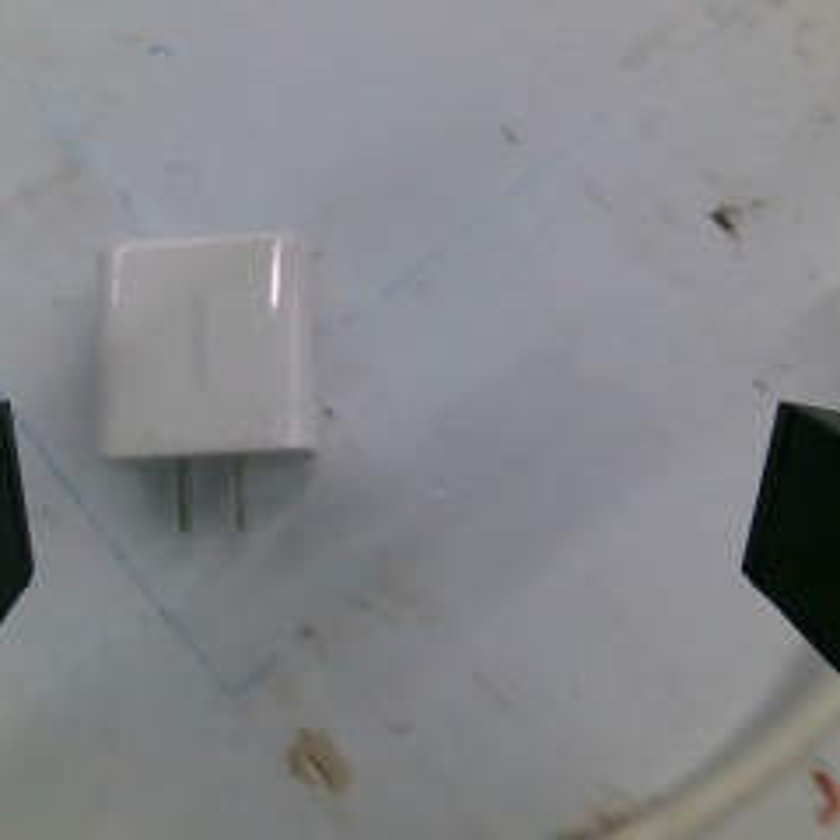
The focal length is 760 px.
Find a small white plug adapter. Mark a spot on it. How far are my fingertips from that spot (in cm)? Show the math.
Where the fingertips would meet: pixel (383, 470), depth ≈ 11.4 cm
Small white plug adapter: pixel (208, 348), depth ≈ 16.0 cm
Forward = object depth - fingertip depth = 16.0 - 11.4 = 4.6 cm
Right of the fingertips ≈ -3.3 cm
Down from the fingertips ≈ -2.3 cm
Total distance = √(forward² + right² + down²) = √(4.6² + (-3.3)² + (-2.3)²) = 6.1 cm
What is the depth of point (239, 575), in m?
0.178
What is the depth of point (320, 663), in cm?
17.4
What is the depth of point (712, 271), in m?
0.187
